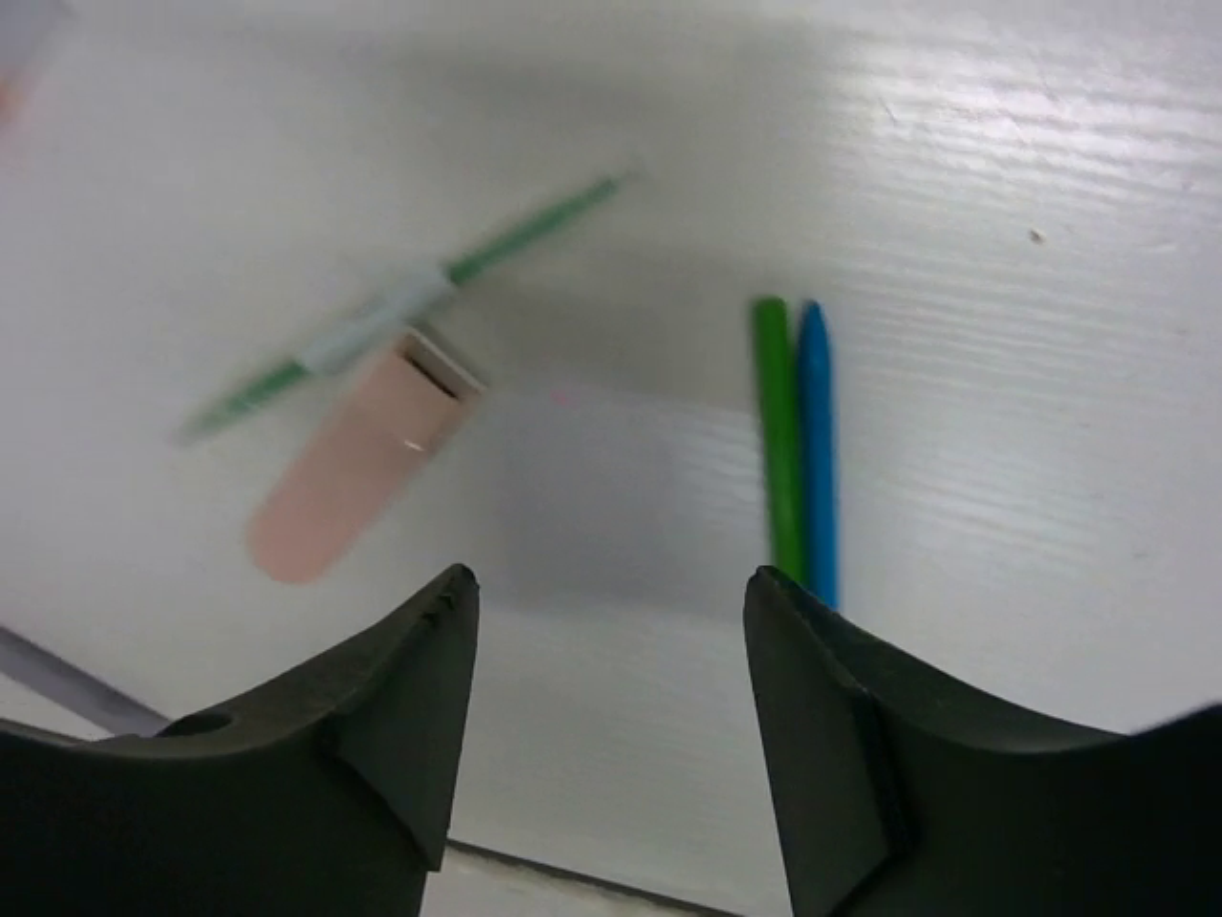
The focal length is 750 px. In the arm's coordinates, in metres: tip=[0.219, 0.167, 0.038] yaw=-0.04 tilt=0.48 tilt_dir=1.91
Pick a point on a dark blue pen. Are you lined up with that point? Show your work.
Dark blue pen: pixel (816, 392)
Spot straight below the gripper: (650, 475)
Gap right in the image ≈ 0.040 m
Gap up in the image ≈ 0.026 m
Image right, in the arm's axes = (cos(yaw), sin(yaw)) = (cos(-0.04), sin(-0.04)) = (0.999, -0.040)
Image up, in the arm's axes = (-sin(yaw), cos(yaw)) = (0.040, 0.999)
Move = gap right · image right + gap up · image up = 0.040 · (0.999, -0.040) + 0.026 · (0.040, 0.999) = (0.041, 0.024) m
Goal = tip + move = (0.219, 0.167) + (0.041, 0.024) = (0.260, 0.191) m
Length of the move = √(0.041² + 0.024²) = 0.048 m
Lined up (within 0.02 m)? 0.048 ≥ 0.02, so no
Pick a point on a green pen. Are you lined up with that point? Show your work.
Green pen: pixel (405, 304)
Spot straight below the gripper: (650, 475)
Gap right in the image ≈ -0.062 m
Gap up in the image ≈ 0.044 m
Image right, in the arm's axes = (cos(yaw), sin(yaw)) = (cos(-0.04), sin(-0.04)) = (0.999, -0.040)
Image up, in the arm's axes = (-sin(yaw), cos(yaw)) = (0.040, 0.999)
Move = gap right · image right + gap up · image up = -0.062 · (0.999, -0.040) + 0.044 · (0.040, 0.999) = (-0.060, 0.046) m
Goal = tip + move = (0.219, 0.167) + (-0.060, 0.046) = (0.159, 0.213) m
Length of the move = √((-0.060)² + 0.046²) = 0.076 m
Lined up (within 0.02 m)? 0.076 ≥ 0.02, so no
